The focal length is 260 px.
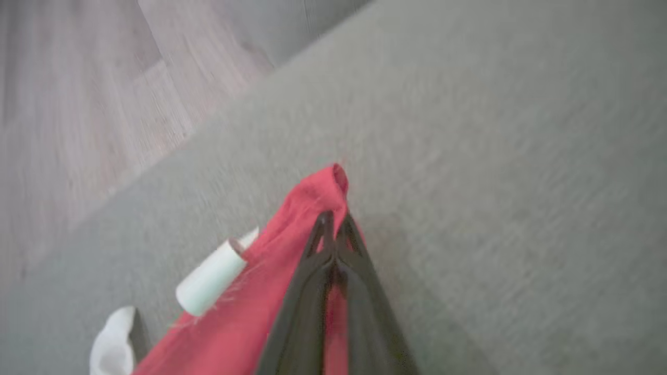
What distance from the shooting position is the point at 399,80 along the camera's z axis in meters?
0.157

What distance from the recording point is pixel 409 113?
147mm

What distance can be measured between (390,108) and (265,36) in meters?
0.334

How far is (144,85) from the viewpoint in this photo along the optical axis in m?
0.780

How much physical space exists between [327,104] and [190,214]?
0.382 feet

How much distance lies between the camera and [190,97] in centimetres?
72.0

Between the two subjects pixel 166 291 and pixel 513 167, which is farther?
pixel 166 291

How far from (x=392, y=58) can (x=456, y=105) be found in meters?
0.055

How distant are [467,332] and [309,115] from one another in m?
0.147

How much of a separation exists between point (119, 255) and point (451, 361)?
0.712 feet

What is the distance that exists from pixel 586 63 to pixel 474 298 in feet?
0.452

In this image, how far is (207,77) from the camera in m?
0.727

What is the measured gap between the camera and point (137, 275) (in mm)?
166

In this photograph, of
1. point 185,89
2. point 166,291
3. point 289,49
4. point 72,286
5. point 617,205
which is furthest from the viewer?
point 185,89

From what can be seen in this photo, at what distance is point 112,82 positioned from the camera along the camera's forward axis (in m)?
0.824

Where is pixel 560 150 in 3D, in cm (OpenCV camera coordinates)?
(10.9, -2.3, 11.9)

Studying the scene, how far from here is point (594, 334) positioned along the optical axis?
9.7 centimetres

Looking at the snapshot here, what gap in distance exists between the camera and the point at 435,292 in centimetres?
11.6

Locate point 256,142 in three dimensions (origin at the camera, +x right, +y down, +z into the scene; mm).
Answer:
(-53, -38, 173)

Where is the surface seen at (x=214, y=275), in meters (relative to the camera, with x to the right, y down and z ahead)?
(-0.059, 0.038, 0.125)

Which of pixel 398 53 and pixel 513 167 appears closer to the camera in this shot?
pixel 513 167

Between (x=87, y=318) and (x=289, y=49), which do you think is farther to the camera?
(x=289, y=49)

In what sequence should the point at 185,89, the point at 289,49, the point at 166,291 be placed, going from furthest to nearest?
the point at 185,89, the point at 289,49, the point at 166,291
